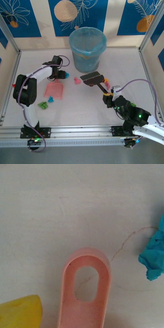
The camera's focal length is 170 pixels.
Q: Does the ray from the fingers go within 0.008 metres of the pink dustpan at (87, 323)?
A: no
